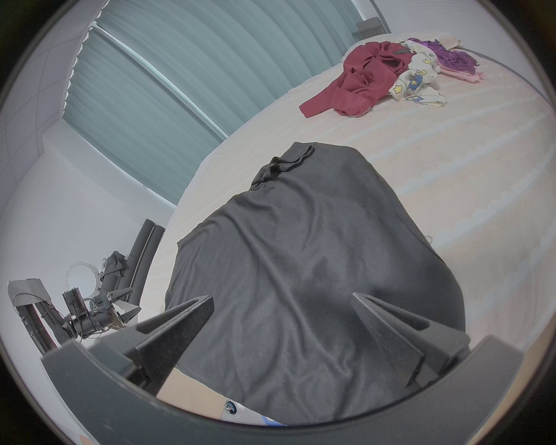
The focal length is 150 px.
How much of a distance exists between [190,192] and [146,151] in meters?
1.420

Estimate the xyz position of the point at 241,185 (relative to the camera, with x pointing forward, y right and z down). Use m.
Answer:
(0.425, -0.106, -0.107)

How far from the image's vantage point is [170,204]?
221.8cm

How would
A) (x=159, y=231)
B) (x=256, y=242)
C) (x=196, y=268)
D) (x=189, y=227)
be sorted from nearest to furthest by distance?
(x=256, y=242), (x=196, y=268), (x=189, y=227), (x=159, y=231)

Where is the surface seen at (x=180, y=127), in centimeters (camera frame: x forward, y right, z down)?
(130.9, -106.7, -104.6)

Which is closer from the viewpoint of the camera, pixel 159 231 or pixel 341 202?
pixel 341 202

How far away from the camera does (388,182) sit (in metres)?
0.167

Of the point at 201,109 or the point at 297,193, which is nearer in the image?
the point at 297,193

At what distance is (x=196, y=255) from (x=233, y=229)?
6.01 inches

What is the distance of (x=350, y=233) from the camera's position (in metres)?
0.164

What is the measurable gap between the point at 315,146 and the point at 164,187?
8.238 feet

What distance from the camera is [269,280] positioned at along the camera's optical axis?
0.198 m

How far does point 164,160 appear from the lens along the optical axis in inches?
62.76

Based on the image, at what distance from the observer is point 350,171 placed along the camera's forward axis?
0.203 m

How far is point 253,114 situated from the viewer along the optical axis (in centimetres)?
130.0

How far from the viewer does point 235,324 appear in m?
0.193

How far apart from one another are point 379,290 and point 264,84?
5.375 ft

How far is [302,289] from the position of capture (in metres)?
0.163

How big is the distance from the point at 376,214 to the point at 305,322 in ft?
0.474

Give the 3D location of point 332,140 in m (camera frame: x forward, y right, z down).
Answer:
(0.278, 0.115, -0.171)

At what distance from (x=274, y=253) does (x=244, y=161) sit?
0.426m

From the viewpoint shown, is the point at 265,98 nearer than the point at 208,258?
No

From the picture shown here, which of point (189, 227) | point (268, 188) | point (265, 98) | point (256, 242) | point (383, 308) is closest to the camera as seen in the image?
point (383, 308)
